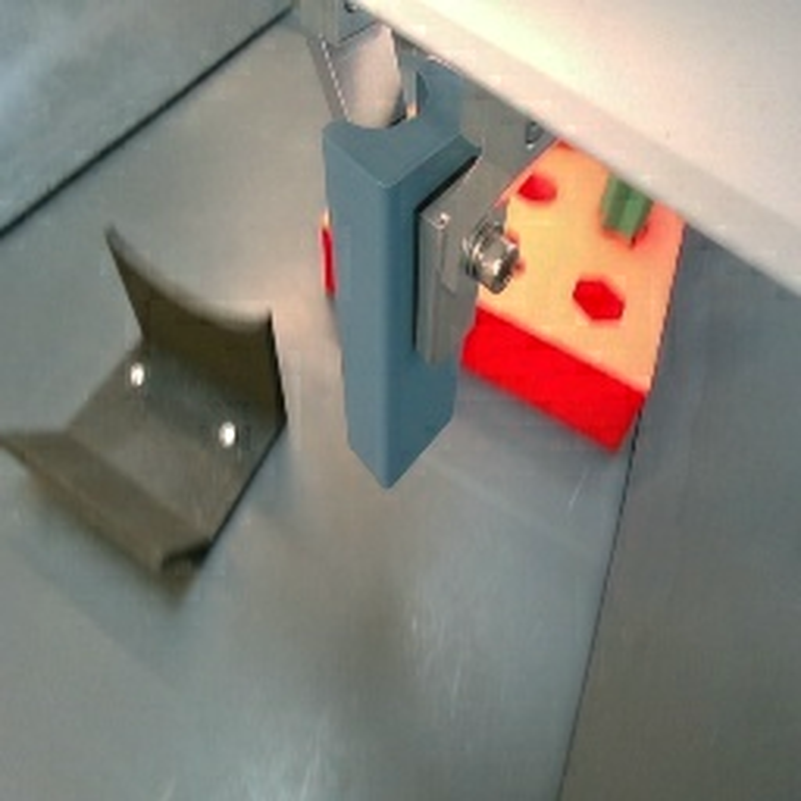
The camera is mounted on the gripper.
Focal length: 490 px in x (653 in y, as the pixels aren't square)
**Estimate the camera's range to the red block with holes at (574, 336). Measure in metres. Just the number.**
0.301

